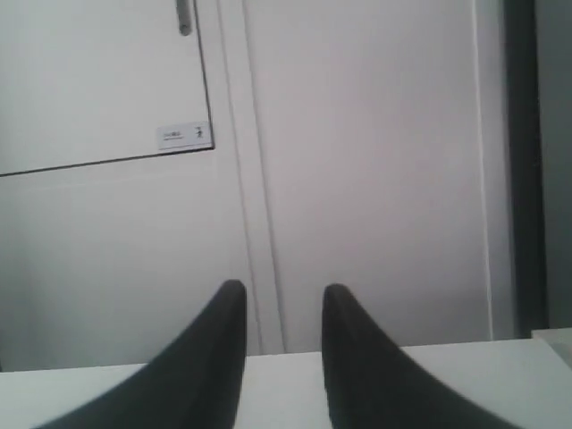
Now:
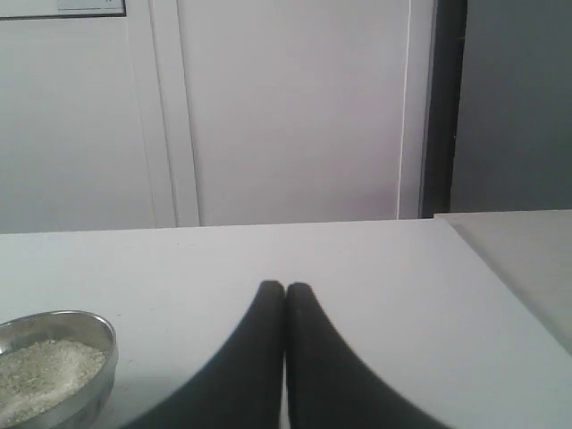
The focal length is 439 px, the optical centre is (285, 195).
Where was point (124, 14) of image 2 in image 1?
[213, 148]
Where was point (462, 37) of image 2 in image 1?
[536, 139]
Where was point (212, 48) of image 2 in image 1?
[289, 169]
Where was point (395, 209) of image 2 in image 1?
[487, 315]
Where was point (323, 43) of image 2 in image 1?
[393, 156]
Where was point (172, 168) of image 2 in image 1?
[256, 280]
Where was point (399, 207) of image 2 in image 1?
[492, 313]
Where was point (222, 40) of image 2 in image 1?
[298, 162]
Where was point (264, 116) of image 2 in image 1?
[340, 227]
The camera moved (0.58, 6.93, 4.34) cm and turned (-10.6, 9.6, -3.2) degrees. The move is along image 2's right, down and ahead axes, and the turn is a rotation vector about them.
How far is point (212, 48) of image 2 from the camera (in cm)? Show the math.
Match in image 1: (289, 169)
Lens distortion: small
Corrected for the turn = (289, 169) rotated by (10.6, -9.6, 3.2) degrees = (218, 83)
Shift in y = 83 - 48 = 35 px
Pixels from centre = 83 - 195 = -112 px
Depth = (focal length × move down - pixels from centre × move ahead) / shift = (439 × 6.93 - (-112) × 4.34) / 35 = (3042.27 - (-486.08)) / 35 = 3528.35 / 35 = 100.8 cm
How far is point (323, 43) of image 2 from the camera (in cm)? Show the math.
Match in image 1: (393, 156)
Lens distortion: small
Corrected for the turn = (393, 156) rotated by (10.6, -9.6, 3.2) degrees = (324, 78)
Shift in y = 78 - 43 = 35 px
Pixels from centre = 78 - 195 = -117 px
Depth = (focal length × move down - pixels from centre × move ahead) / shift = (439 × 6.93 - (-117) × 4.34) / 35 = (3042.27 - (-507.78)) / 35 = 3550.05 / 35 = 101.4 cm
